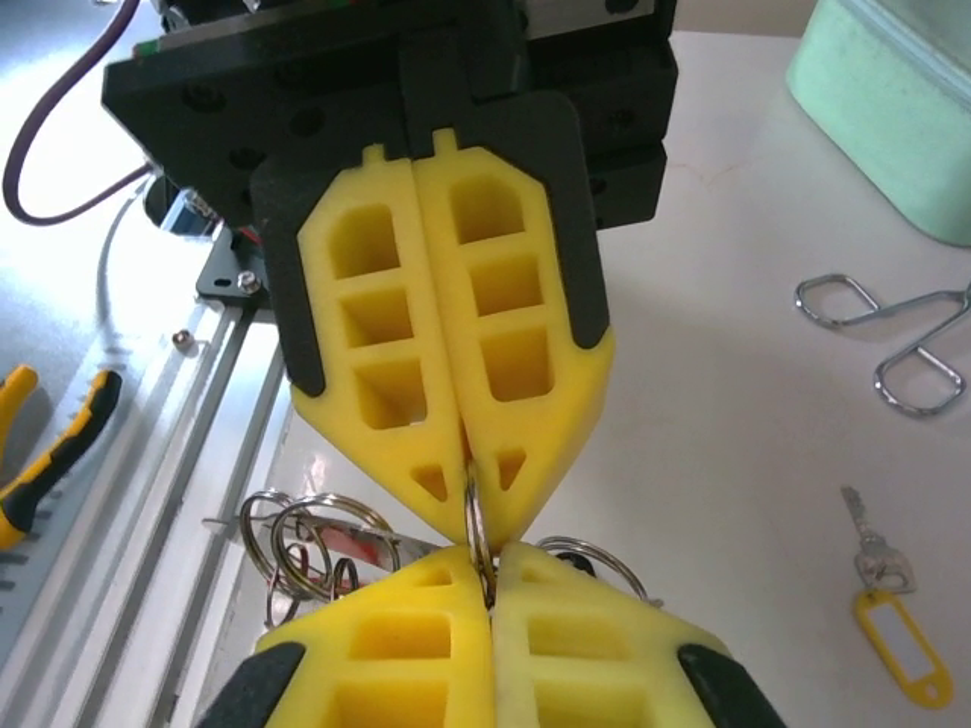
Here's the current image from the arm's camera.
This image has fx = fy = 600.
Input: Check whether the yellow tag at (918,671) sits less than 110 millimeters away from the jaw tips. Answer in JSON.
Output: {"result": false}
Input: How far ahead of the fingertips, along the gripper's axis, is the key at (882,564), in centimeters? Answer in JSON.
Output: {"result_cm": 14.0}
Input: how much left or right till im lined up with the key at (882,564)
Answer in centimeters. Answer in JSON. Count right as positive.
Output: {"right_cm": 18.6}
